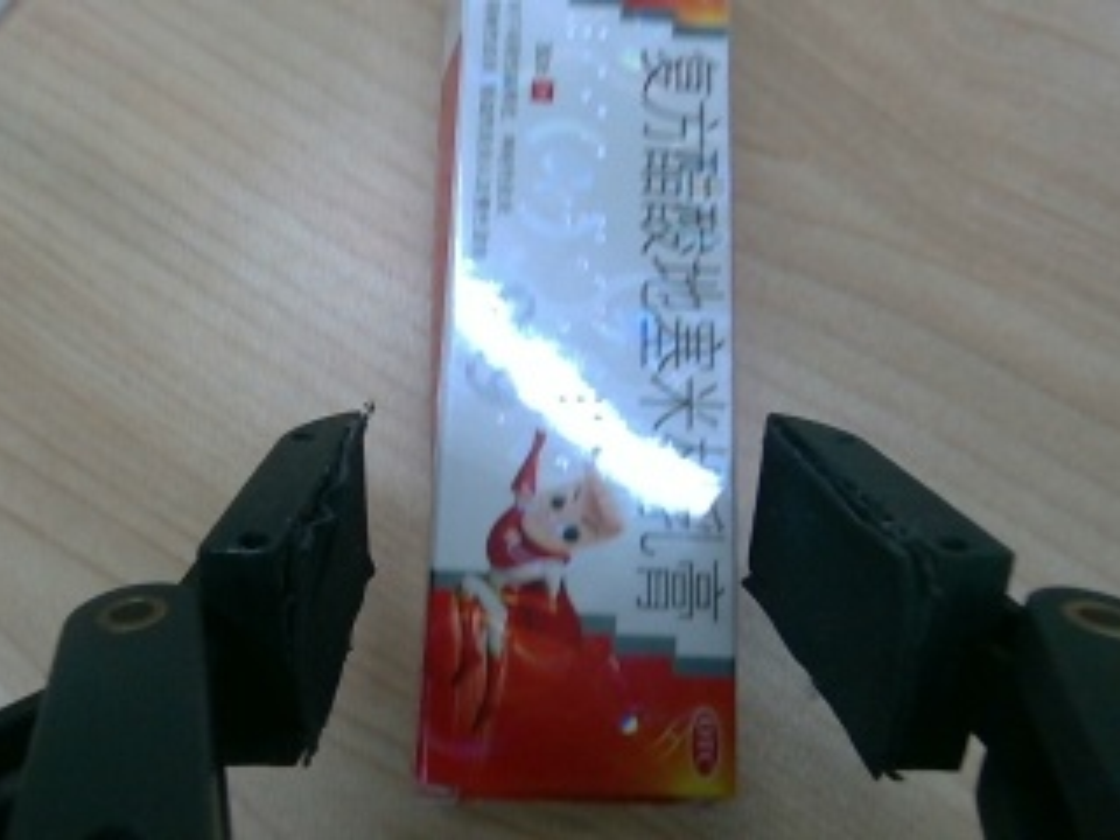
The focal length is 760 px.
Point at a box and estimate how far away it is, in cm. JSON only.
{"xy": [575, 698], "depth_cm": 10.0}
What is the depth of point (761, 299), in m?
0.130
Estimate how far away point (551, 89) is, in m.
0.112
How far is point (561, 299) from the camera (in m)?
0.108
